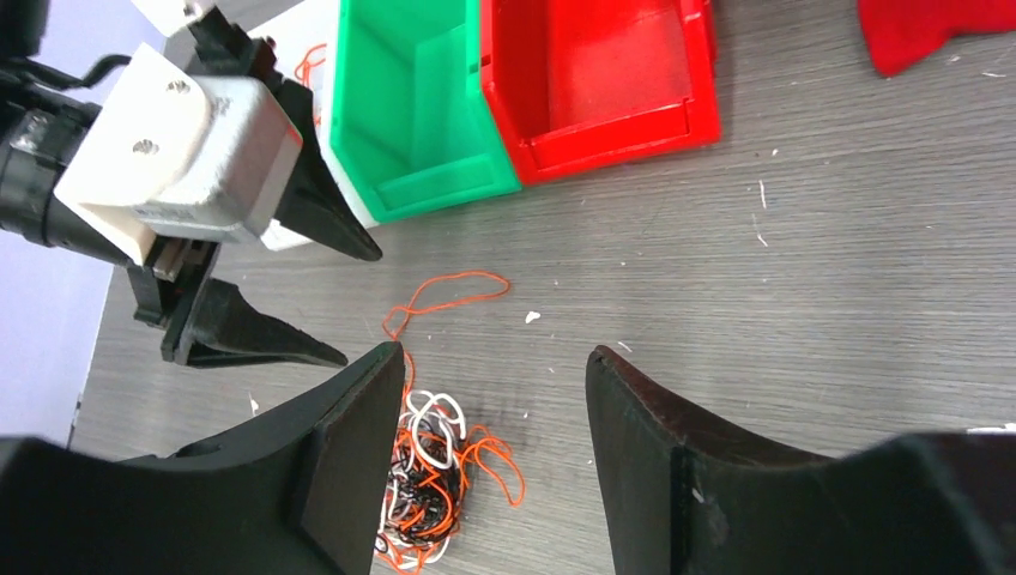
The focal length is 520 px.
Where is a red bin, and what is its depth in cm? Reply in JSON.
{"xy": [594, 65], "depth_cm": 35.2}
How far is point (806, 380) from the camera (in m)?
0.258
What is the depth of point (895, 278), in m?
0.248
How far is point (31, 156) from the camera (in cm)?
17.8
